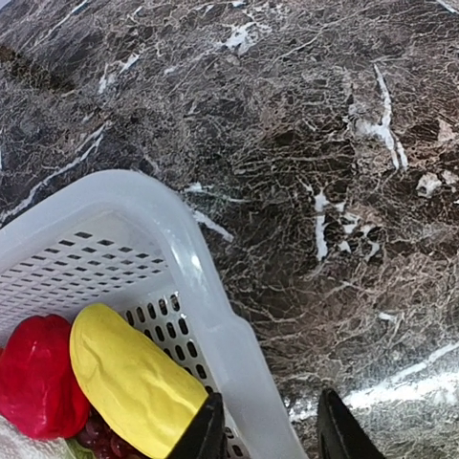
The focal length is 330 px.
(1) State the lateral offset of the red pepper at [36, 392] with respect to the gripper tips. I need it in cm. No need to be exact. Answer in JSON. Count left as positive.
Solution: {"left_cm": 15}
(2) In the wrist cam view, is the red pepper at [36, 392] up or down from where the gripper points, and by how much (cm)? No need to be exact. Answer in JSON. Positive means up.
Solution: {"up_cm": -7}
(3) How far should I advance the hand so its fingertips are level with the red pepper at [36, 392] (cm)? No need to be exact. Answer in JSON.
Solution: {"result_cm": 4}
